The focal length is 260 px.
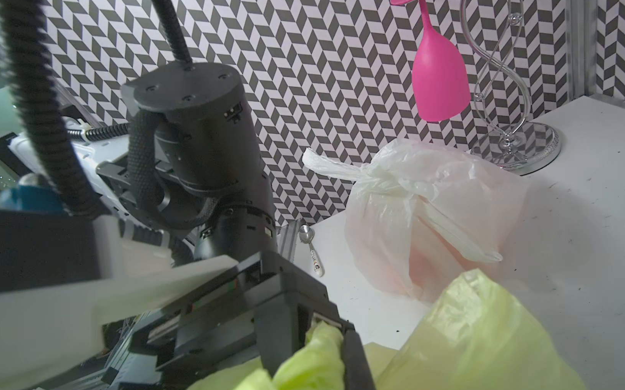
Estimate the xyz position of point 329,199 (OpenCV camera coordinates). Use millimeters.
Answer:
(49, 11, 694)

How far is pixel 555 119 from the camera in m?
0.498

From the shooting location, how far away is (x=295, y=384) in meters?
0.066

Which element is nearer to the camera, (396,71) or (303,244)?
(396,71)

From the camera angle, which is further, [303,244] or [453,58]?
[303,244]

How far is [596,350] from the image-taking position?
0.240m

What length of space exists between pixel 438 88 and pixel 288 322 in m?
0.399

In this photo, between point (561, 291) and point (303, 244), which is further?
point (303, 244)

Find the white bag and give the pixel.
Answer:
[432,214]

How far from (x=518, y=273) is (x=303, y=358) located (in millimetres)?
379

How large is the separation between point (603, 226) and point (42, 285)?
509 millimetres

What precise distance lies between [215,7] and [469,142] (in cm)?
58.9

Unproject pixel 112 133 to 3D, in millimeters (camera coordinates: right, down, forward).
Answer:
(-183, -53, 244)

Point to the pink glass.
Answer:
(439,78)

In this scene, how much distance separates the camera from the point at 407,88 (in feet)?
1.755

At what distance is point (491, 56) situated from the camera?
48.2cm

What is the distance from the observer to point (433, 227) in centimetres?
30.5

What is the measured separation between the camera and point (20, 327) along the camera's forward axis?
0.219 ft

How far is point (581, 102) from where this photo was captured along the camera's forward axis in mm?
499
